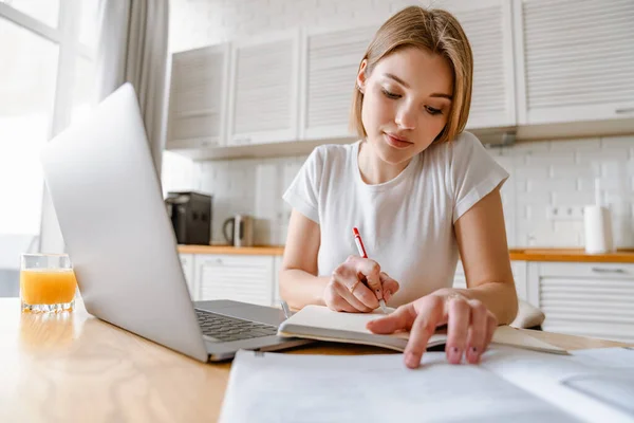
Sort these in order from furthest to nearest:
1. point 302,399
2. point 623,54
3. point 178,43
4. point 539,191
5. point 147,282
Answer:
point 178,43
point 539,191
point 623,54
point 147,282
point 302,399

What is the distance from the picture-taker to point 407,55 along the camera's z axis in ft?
2.96

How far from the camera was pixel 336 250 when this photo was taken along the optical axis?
43.9 inches

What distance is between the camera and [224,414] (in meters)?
0.30

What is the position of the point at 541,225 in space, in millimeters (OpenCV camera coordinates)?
(1320, 84, 2572)

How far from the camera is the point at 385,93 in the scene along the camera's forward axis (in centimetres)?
93

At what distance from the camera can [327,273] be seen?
3.69 feet

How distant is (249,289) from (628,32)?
2.42 m

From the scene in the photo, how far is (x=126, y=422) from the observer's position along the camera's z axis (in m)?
0.31

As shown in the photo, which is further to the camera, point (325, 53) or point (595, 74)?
point (325, 53)

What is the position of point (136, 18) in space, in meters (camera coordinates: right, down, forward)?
(-1.24, -1.33, 3.01)

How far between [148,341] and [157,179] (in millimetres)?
246

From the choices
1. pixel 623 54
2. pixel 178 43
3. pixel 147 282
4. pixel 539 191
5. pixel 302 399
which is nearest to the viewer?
pixel 302 399

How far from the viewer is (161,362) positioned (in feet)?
1.51

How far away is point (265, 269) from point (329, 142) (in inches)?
35.9

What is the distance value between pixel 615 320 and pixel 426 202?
145 cm

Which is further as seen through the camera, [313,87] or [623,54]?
[313,87]

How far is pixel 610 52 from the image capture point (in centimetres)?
221

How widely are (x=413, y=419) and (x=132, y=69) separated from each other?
3.17 m

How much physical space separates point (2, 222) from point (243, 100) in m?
1.63

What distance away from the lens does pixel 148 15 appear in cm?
312

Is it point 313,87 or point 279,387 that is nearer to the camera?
point 279,387

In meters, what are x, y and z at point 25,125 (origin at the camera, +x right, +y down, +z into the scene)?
(-1.79, -0.53, 2.69)
